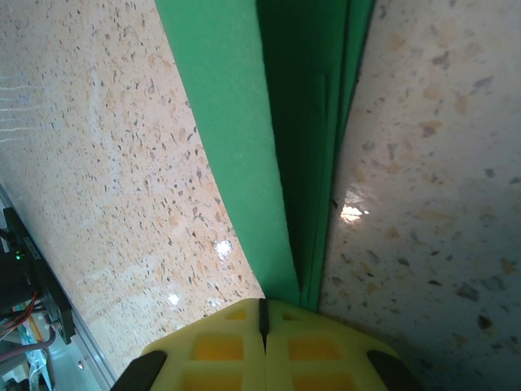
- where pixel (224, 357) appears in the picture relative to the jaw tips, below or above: below
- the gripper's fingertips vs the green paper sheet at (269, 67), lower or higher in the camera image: lower
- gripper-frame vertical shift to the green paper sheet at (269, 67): 6.7 cm up
